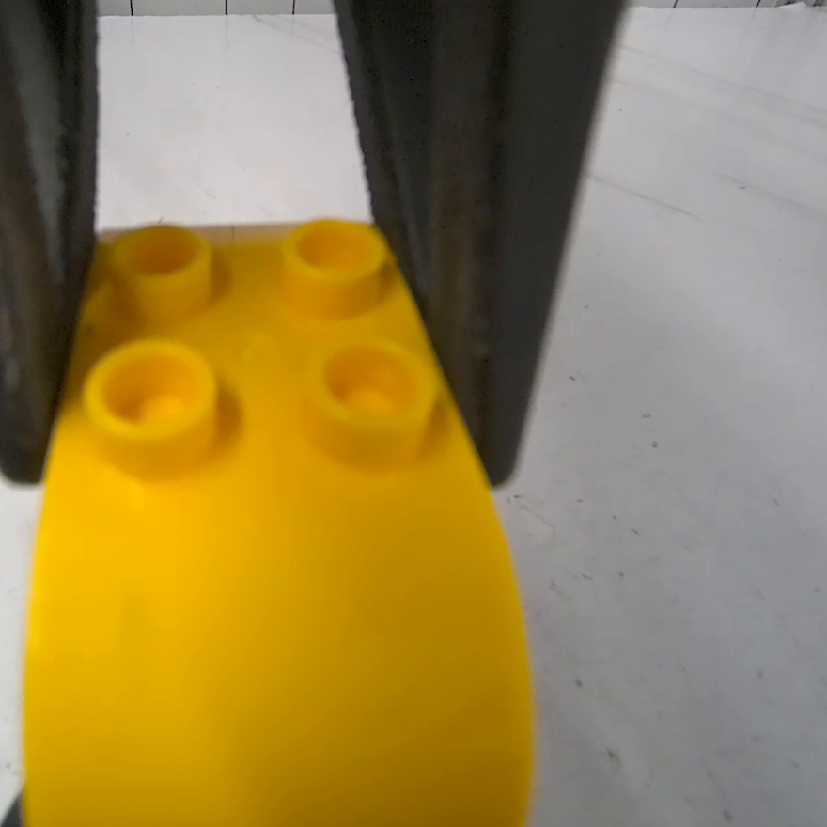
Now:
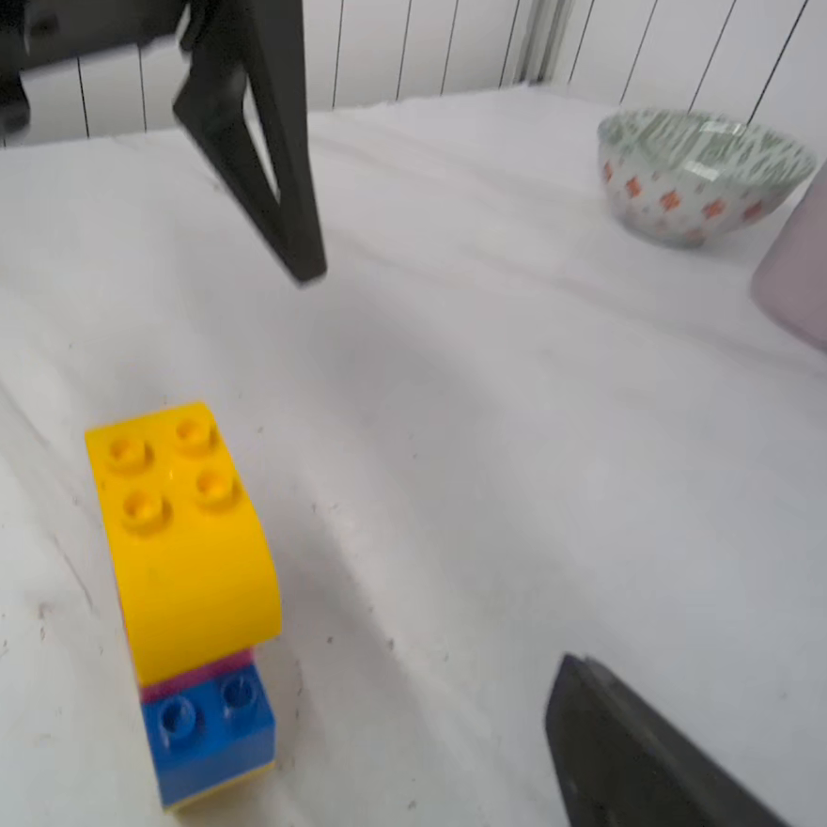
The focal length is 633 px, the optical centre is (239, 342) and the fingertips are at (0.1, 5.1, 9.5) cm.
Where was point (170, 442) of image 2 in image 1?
[280, 259]
